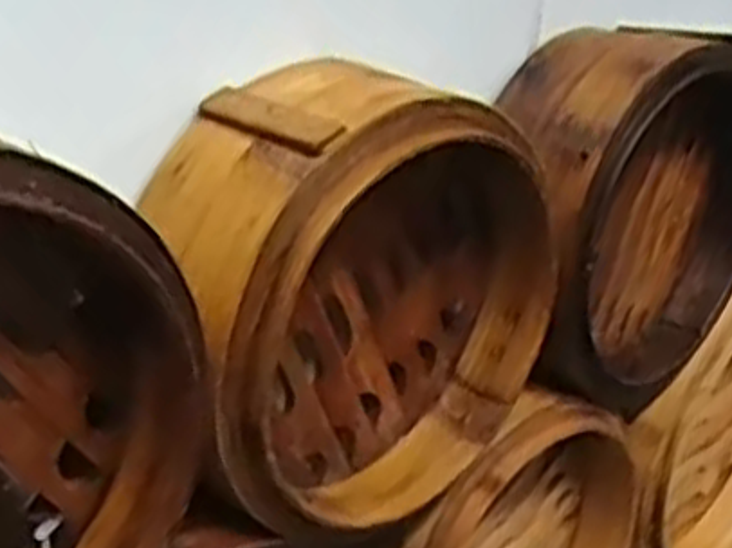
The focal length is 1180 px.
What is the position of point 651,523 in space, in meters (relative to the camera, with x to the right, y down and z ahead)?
(0.129, 0.113, 0.527)

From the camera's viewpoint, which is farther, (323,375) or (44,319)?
(323,375)

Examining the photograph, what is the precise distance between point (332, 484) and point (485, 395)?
6.8 cm

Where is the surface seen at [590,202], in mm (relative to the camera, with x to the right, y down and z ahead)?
(77, -25, 403)

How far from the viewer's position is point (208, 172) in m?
0.338

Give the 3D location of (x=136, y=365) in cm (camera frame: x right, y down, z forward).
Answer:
(-6.0, 2.4, 31.1)

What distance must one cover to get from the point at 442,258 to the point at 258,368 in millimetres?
106

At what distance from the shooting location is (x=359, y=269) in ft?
1.249

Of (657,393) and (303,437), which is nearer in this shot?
(303,437)

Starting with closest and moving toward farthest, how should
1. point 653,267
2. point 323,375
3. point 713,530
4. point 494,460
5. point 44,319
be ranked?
point 44,319, point 323,375, point 494,460, point 653,267, point 713,530

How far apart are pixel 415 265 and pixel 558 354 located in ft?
0.272

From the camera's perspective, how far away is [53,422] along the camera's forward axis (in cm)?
31.1

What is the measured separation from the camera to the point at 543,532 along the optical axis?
1.697ft

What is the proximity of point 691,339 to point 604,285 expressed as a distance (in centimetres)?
6.4

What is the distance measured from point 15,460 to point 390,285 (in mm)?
138

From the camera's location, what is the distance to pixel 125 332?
1.000 feet

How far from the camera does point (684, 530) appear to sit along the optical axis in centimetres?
62.0

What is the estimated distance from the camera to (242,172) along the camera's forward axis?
331 mm

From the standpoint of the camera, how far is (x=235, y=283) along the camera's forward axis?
316 millimetres

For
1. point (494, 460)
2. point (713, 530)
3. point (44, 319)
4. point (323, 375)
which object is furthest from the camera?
point (713, 530)

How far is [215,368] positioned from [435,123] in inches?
3.85

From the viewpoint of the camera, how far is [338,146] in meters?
0.324
